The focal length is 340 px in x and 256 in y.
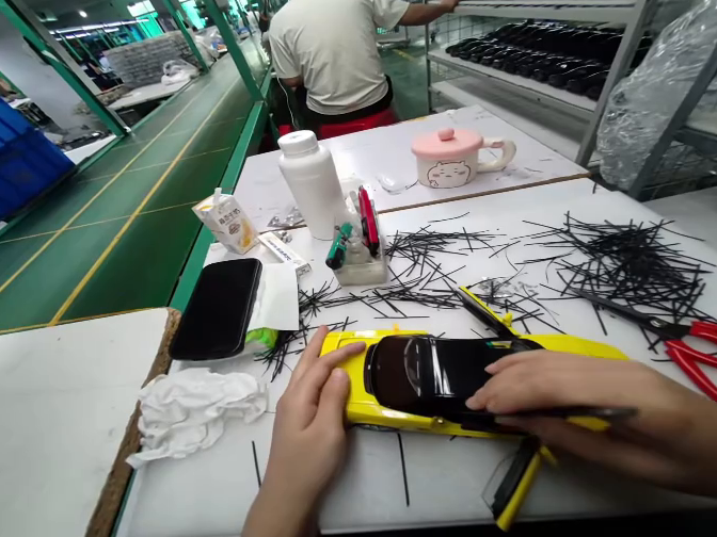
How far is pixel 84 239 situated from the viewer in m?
0.68

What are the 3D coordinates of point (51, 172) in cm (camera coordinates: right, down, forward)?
(-99.1, -40.8, 99.1)

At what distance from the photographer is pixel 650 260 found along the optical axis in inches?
14.91

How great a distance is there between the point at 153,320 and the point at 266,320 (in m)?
0.18

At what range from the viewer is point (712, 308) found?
32.9cm

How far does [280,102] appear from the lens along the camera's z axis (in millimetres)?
1728

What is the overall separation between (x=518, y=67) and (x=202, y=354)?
1.72 metres

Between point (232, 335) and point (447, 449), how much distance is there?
22.8cm

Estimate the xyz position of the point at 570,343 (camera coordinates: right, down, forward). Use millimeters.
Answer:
(164, 78, 284)

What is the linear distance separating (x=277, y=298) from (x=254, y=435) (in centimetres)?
16.9

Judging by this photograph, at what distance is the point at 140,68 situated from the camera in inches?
92.09

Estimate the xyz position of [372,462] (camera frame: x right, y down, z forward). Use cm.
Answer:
(0.9, 19.5, 26.2)

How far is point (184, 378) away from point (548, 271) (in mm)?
402

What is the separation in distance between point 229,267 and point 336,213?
169 millimetres

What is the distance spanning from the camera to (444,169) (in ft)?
1.75

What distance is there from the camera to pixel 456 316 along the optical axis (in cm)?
35.5

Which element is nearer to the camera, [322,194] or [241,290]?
[241,290]

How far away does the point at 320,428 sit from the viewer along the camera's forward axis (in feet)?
0.73

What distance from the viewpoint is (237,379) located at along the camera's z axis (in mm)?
305
